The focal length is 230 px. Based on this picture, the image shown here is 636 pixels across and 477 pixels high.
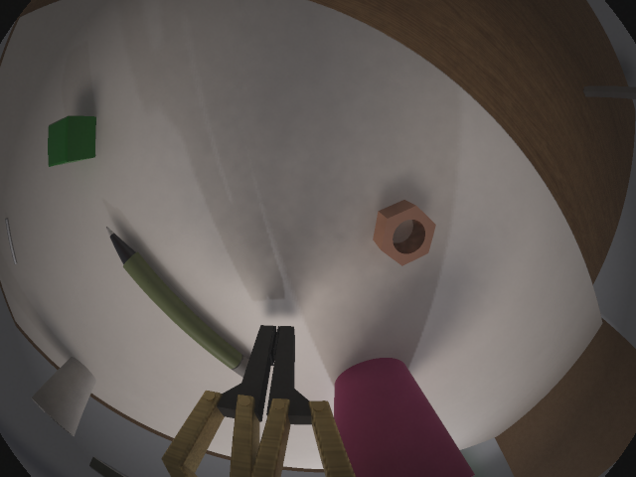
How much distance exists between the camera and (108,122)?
8.0 cm

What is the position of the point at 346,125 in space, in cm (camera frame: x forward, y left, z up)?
(9.4, -1.3, 5.0)

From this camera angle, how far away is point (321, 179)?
102mm

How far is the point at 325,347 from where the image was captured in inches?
5.48

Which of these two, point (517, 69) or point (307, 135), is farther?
point (517, 69)

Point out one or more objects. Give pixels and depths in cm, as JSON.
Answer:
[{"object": "cube", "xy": [79, 144], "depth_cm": 6.9}, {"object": "nut", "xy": [413, 241], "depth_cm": 10.9}, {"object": "cup", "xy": [393, 424], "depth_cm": 9.2}, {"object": "marker", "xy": [177, 307], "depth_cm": 11.2}]

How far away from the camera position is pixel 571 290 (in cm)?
15.7

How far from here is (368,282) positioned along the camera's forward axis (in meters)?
0.12

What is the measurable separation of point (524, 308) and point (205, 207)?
10.43 inches

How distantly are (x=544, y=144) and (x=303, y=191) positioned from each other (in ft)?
6.33

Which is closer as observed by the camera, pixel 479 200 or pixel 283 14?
pixel 283 14

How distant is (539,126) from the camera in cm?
93.3

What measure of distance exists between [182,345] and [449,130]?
21.4 centimetres

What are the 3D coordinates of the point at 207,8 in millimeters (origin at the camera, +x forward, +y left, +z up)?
(65, 56, 115)

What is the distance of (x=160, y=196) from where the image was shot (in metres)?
0.10

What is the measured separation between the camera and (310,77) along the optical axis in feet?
0.28

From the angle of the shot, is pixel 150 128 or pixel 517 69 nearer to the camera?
pixel 150 128

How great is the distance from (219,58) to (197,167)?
0.05m
